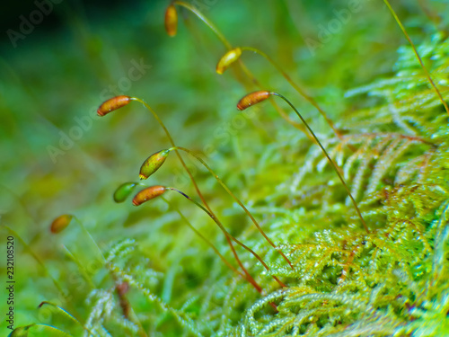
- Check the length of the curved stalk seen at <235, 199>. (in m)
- I'd put the curved stalk seen at <235, 199> at 0.011 m.
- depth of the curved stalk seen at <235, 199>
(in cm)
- 3.7 cm, roughly.
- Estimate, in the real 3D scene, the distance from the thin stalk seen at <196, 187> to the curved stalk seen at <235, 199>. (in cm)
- Roughly 0.4 cm.
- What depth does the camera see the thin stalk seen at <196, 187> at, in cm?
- Depth: 3.9 cm.
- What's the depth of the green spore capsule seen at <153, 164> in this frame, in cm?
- Somewhere near 3.5 cm.
